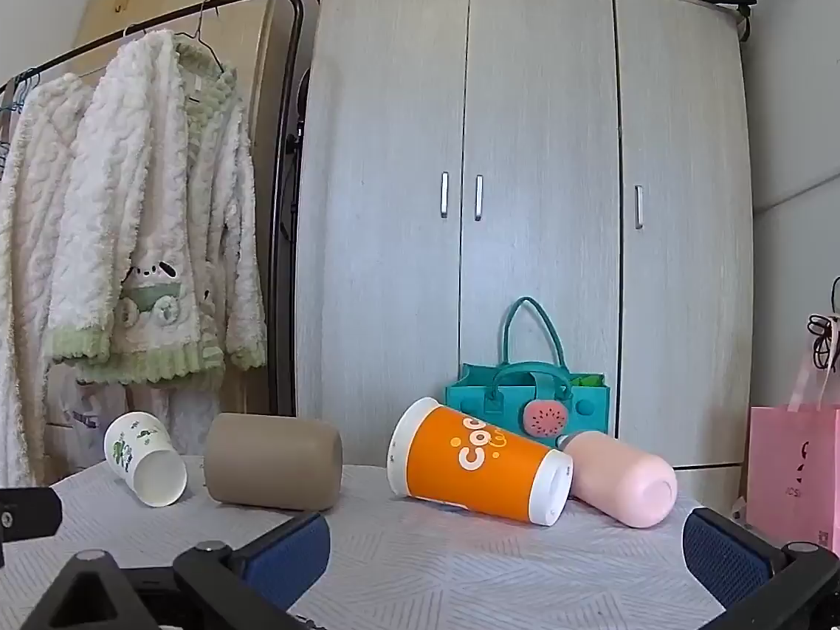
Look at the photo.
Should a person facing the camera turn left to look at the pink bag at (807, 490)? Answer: yes
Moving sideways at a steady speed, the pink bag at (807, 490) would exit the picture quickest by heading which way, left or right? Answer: right
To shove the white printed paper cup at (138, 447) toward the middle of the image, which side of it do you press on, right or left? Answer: left
